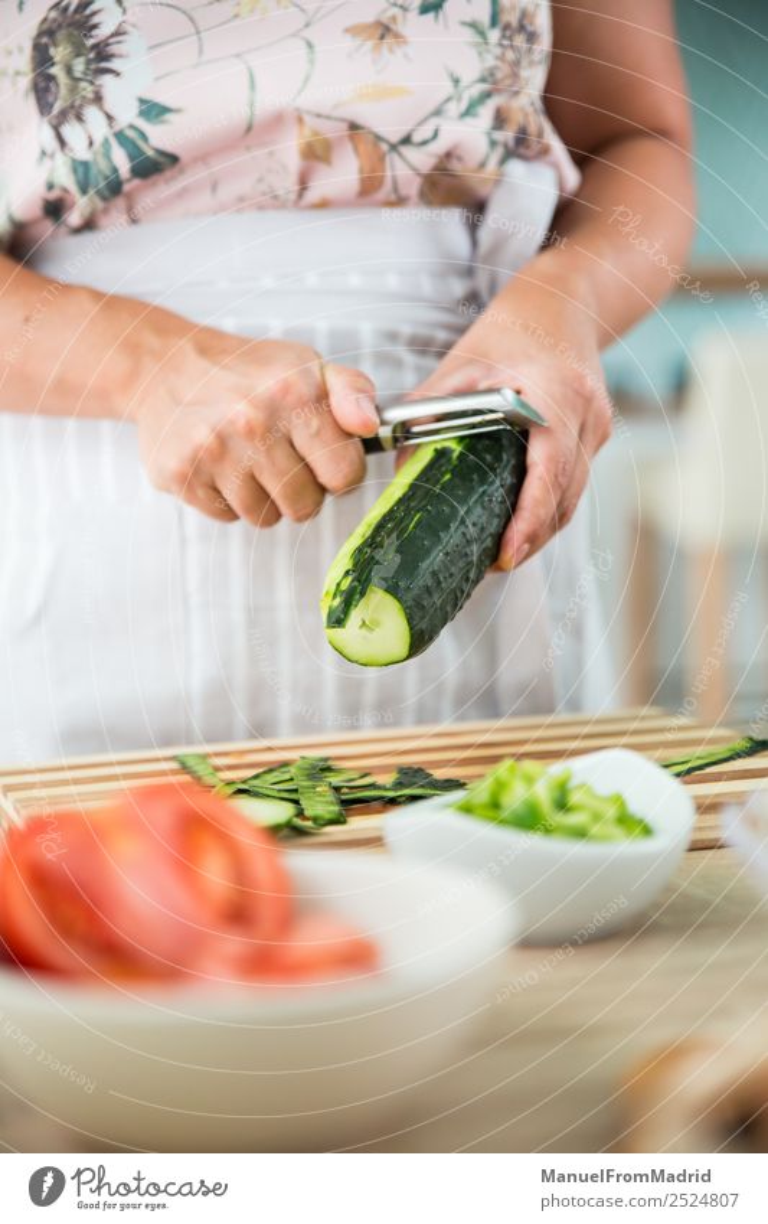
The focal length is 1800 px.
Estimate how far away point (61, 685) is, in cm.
98.0
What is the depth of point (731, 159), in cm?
86.7
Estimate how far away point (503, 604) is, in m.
0.990
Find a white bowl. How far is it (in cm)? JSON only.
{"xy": [561, 864], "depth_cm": 70.5}
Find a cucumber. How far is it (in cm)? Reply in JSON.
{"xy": [422, 548], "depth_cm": 81.1}
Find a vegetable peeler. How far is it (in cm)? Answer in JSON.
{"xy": [450, 418], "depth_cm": 84.6}
